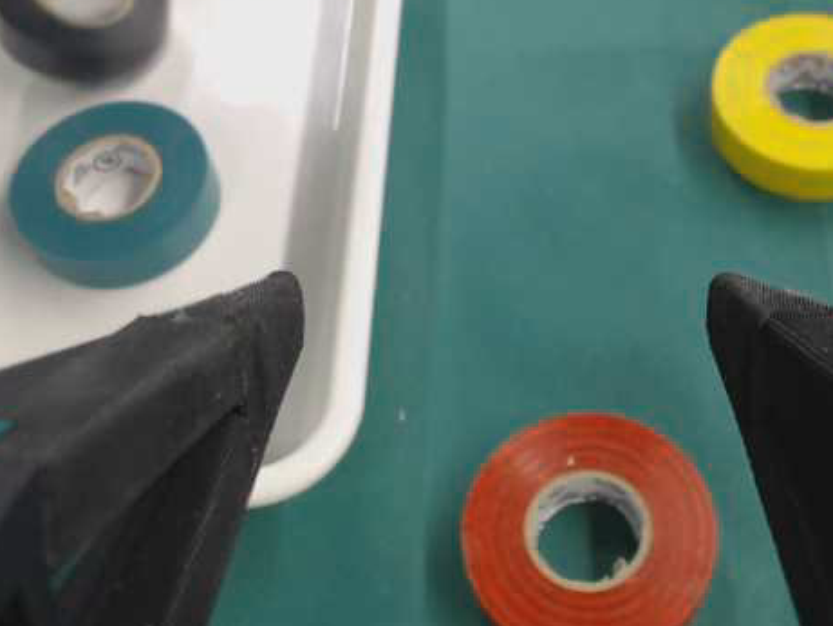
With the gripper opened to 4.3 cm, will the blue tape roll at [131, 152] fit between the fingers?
no
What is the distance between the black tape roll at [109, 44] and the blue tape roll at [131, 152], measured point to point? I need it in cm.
roughly 5.4 cm
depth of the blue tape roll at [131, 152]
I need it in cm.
roughly 42.5 cm
